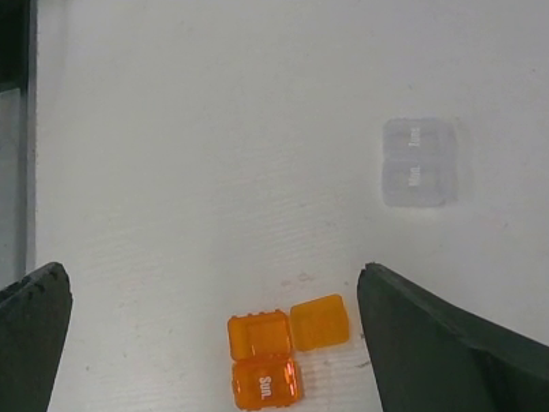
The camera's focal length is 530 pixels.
Prompt: Guess how far the small translucent orange container located at 264,382 is from the lens. Give it in inches. Reply in plain English.
Response: Estimated at 12.7 inches.

Prompt: How far do the fingertips need to slide left or right to match up with the small translucent orange container located at 264,382 (inches)? Reply in plain English.
Response: Close to 1.1 inches right.

